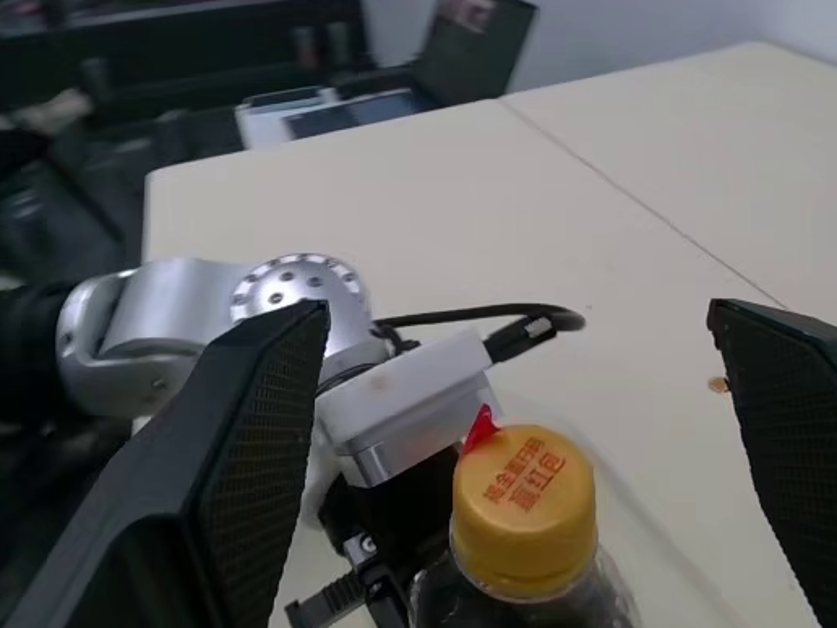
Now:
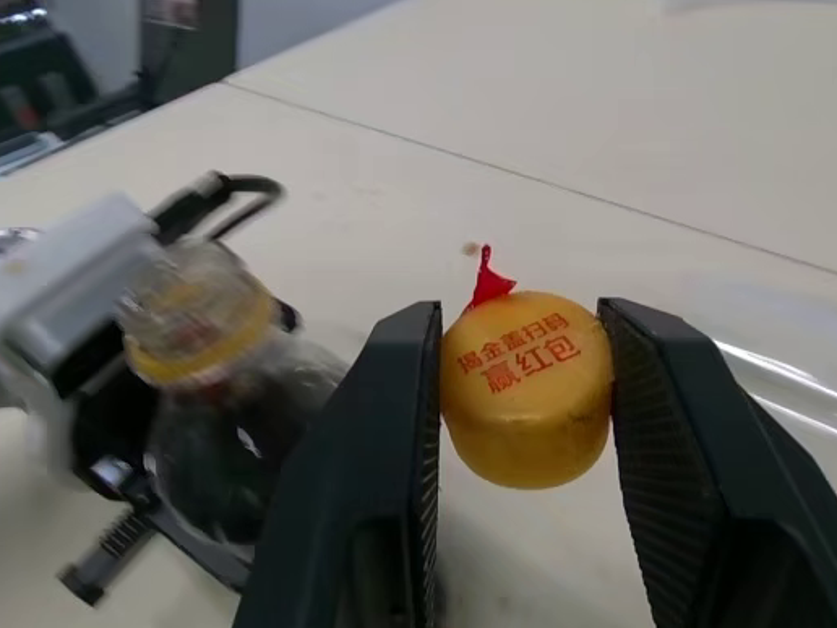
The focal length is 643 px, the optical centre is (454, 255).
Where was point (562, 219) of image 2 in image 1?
hidden
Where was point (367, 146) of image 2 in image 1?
[629, 221]
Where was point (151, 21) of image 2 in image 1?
[444, 16]
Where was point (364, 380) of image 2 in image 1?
on the gripper
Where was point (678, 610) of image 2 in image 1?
on the gripper
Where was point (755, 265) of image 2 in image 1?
out of view
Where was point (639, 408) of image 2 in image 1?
on the gripper
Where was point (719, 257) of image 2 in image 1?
out of view
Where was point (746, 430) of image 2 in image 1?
on the gripper
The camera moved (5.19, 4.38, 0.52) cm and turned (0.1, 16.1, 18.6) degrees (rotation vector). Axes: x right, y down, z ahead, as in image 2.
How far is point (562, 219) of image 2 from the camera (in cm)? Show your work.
Same point in image 1: hidden, so can't triangulate
Estimated depth ~ 40.8 cm
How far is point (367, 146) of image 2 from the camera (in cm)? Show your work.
Same point in image 1: (629, 221)
Lens distortion: small
Without the rotation = (629, 221) rotated by (-0.1, -16.1, -18.6) degrees = (428, 200)
Disparity in x = 428 - 367 = 61 px
Pixels from centre = 428 - 454 = -26 px
Depth = (focal length * move right - pixels from centre * move ahead) / disparity = (643 * 5.19 - (-26) * 0.52) / 61 = (3337.17 - (-13.52)) / 61 = 3350.69 / 61 = 54.9 cm
